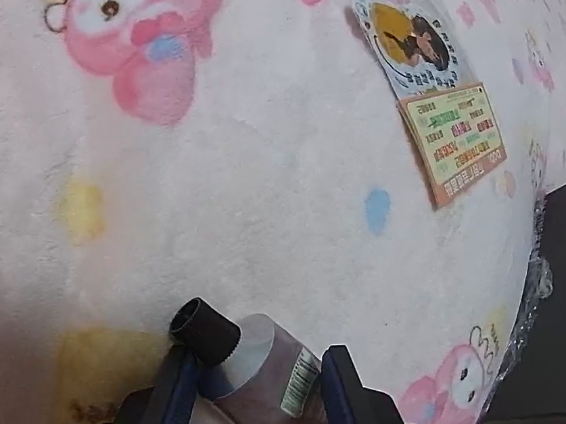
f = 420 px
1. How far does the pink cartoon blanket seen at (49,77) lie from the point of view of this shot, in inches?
Looks like 4 inches.
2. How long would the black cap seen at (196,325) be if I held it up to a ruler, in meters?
close to 0.02 meters
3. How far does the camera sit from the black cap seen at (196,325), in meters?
The depth is 0.11 meters.
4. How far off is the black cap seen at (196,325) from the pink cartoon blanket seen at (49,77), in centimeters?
It's about 8 centimeters.
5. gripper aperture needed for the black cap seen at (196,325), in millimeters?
It's about 12 millimeters across.
